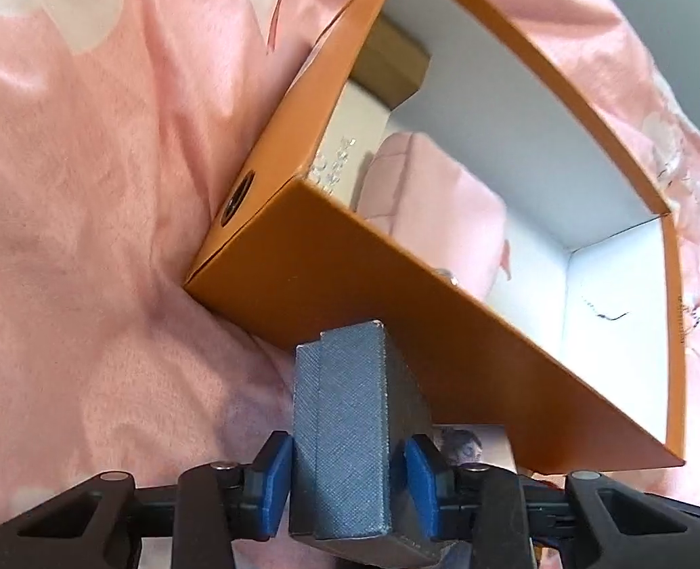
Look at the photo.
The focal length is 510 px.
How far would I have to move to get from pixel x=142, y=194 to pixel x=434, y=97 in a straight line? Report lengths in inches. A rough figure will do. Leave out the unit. 11
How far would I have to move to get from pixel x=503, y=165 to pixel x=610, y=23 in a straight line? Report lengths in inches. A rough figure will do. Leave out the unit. 12
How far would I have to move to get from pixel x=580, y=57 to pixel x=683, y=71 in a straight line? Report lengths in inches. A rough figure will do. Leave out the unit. 69
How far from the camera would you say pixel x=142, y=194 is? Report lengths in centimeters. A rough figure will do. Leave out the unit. 17
